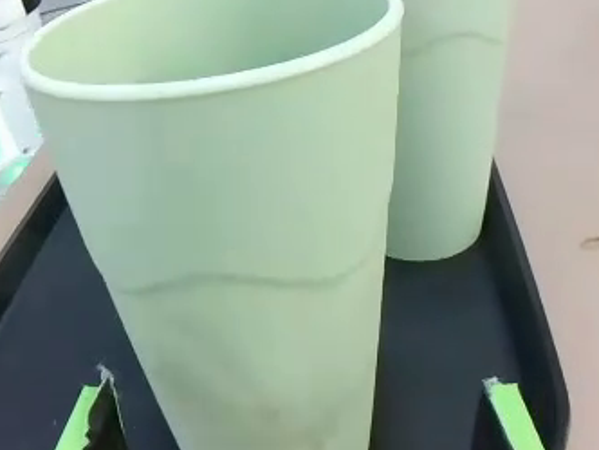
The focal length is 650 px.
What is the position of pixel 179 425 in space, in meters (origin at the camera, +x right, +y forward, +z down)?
(-0.035, 0.183, 0.058)

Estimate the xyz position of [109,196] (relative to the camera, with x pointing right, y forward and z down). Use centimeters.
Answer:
(-3.7, 12.3, -0.6)

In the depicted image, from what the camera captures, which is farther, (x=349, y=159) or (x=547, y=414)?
(x=547, y=414)

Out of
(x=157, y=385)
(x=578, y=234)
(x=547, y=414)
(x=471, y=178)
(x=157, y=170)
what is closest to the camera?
(x=157, y=170)

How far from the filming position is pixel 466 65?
0.245 meters

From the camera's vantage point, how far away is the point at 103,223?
5.10 inches

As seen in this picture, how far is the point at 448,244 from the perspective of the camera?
0.305 m

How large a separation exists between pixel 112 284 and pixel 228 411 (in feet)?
0.148

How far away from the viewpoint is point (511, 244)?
29.4 cm

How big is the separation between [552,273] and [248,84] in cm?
23.6

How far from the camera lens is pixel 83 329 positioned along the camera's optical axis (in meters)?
0.291

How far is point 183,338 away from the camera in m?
0.147

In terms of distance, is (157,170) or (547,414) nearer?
(157,170)

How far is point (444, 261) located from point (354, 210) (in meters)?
0.182

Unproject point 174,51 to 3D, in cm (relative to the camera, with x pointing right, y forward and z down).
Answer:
(-3.6, 17.9, -4.9)

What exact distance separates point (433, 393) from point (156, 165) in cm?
17.0

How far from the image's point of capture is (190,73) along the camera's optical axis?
0.184 meters

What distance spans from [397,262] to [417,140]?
0.069 m

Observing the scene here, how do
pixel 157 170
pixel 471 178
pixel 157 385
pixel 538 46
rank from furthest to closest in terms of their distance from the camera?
pixel 538 46 > pixel 471 178 > pixel 157 385 > pixel 157 170

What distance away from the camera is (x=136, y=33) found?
0.171m

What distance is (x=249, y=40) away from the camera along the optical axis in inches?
7.13

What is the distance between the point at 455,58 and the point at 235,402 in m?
0.156

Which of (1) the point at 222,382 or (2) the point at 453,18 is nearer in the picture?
(1) the point at 222,382
